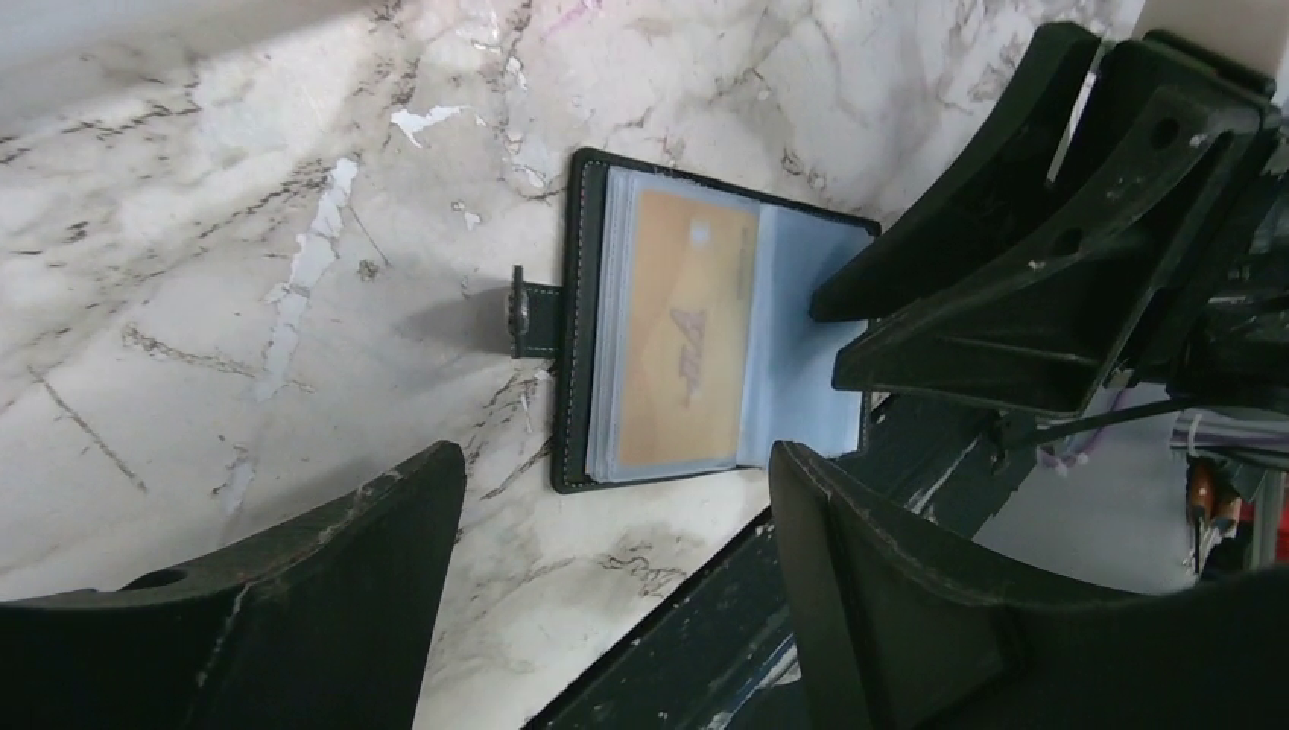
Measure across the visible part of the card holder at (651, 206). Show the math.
Actual span ≈ 10.0 cm
Opposite edges: (678, 477), (699, 177)
Span in the image = sqrt((699 - 678)^2 + (477 - 177)^2) = 301 px
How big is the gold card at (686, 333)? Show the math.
Actual span ≈ 8.7 cm
Opposite edges: (676, 463), (698, 200)
Span in the image = sqrt((698 - 676)^2 + (463 - 200)^2) = 264 px
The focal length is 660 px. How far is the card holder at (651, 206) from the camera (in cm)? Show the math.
Depth = focal length * actual span / span in the image = 660 * 10.0 / 301 = 21.9 cm
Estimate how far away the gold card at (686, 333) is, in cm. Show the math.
Depth = focal length * actual span / span in the image = 660 * 8.7 / 264 = 21.7 cm
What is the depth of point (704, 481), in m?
0.245
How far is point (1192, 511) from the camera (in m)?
0.740
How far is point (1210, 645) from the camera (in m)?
0.038
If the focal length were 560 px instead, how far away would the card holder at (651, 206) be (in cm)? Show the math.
Depth = focal length * actual span / span in the image = 560 * 10.0 / 301 = 18.6 cm
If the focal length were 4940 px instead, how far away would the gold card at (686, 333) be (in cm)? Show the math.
Depth = focal length * actual span / span in the image = 4940 * 8.7 / 264 = 162.8 cm
